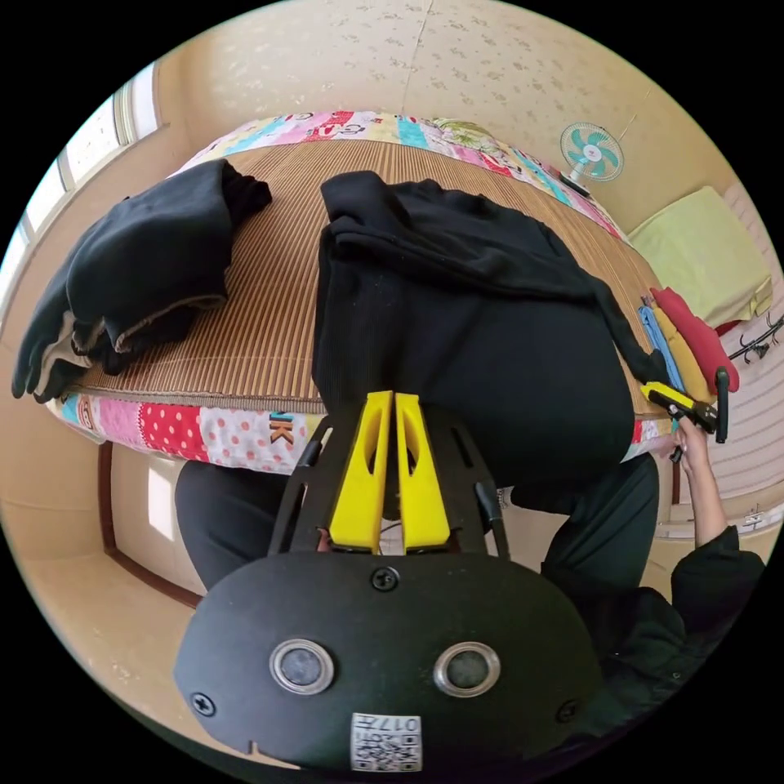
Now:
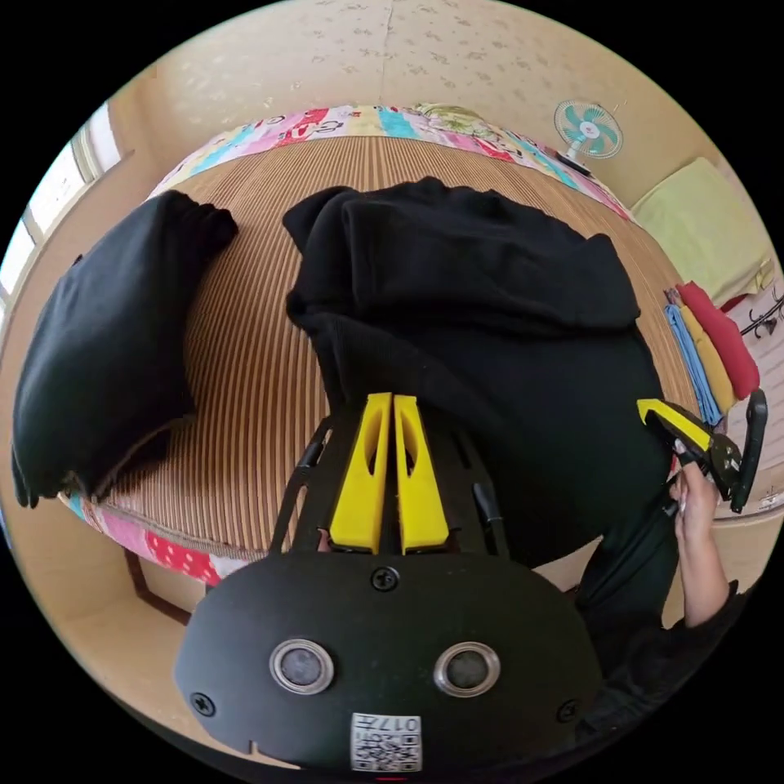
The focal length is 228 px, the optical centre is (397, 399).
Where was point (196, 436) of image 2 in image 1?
[212, 323]
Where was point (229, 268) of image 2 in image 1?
[260, 224]
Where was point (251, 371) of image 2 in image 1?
[266, 284]
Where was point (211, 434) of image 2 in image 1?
[226, 321]
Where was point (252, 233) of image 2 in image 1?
[283, 204]
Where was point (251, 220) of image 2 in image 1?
[282, 194]
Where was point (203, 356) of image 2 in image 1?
[231, 275]
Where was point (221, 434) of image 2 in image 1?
[234, 321]
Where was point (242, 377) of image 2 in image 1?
[259, 287]
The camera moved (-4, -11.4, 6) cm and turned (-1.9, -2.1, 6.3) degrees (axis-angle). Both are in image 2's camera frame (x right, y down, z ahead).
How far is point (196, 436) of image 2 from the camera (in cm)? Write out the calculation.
Same point in image 1: (212, 323)
Lens distortion: too large to triangulate
Estimated depth: about 17.0 cm
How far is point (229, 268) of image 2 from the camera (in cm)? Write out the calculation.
Same point in image 1: (260, 224)
Lens distortion: too large to triangulate
Estimated depth: about 22.4 cm
